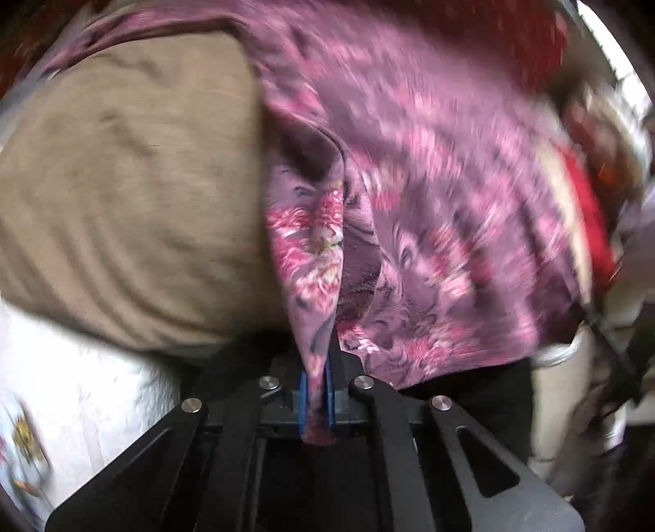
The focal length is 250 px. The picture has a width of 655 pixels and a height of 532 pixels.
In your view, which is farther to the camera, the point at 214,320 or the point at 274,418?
the point at 214,320

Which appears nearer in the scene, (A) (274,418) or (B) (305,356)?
(A) (274,418)

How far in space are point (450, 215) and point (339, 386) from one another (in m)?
0.157

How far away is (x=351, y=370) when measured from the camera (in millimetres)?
92

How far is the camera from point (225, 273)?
0.538ft

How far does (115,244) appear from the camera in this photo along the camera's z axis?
140 mm

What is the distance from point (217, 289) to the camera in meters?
0.166

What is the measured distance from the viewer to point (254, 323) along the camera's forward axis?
0.178 metres

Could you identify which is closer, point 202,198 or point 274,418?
point 274,418

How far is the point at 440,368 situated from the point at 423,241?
105mm

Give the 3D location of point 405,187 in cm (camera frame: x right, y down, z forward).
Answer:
(6.3, -6.1, 16.9)

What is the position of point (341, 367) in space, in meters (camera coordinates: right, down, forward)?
(0.009, 0.038, 0.093)

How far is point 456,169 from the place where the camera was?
0.176 meters

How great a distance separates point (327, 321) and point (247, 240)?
89mm

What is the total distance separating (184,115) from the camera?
0.152 meters

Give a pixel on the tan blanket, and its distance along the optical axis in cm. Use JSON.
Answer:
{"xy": [123, 184], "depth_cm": 13.9}

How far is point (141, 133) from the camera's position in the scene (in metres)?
0.142

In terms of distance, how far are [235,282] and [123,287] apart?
92 mm
